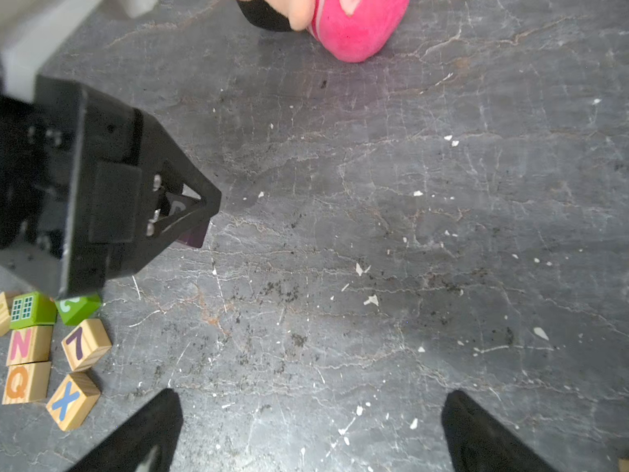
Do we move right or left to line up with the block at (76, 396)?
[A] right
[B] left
[B] left
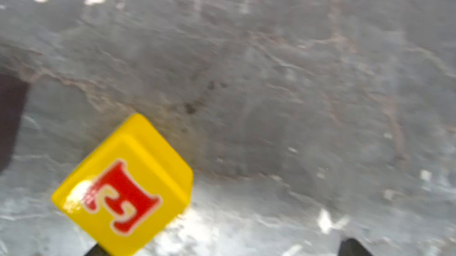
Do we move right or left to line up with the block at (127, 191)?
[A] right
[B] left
[B] left
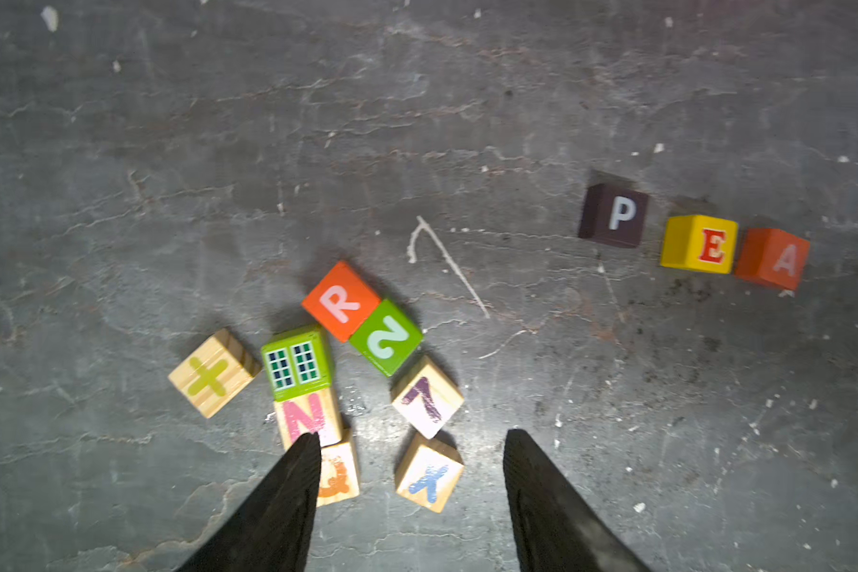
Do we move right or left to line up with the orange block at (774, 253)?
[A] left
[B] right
[B] right
